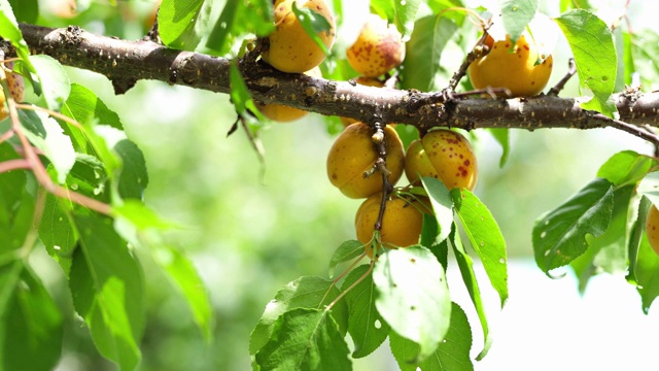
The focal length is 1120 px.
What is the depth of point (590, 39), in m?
0.598
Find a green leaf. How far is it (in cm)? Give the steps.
Pixel: (472, 288)
Opposite edges: (454, 228), (486, 353)
Size in pixels = sqrt((486 - 454)^2 + (353 - 228)^2) = 129 px
True size: about 6.5 cm
Distance from the camera = focal length * true size / size in pixels = 1120 * 6.5 / 129 = 56.4 cm
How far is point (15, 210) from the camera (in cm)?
46.1
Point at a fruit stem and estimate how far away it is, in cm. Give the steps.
Pixel: (382, 169)
Opposite edges: (380, 122), (381, 229)
Size in pixels = sqrt((381 - 380)^2 + (229 - 122)^2) = 107 px
True size: about 5.7 cm
Distance from the camera = focal length * true size / size in pixels = 1120 * 5.7 / 107 = 59.7 cm
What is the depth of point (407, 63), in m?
0.711
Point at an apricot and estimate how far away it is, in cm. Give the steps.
Pixel: (512, 67)
Opposite edges: (470, 65), (551, 69)
Size in pixels = sqrt((551 - 470)^2 + (69 - 65)^2) = 81 px
True size: about 4.7 cm
Distance from the camera = focal length * true size / size in pixels = 1120 * 4.7 / 81 = 65.0 cm
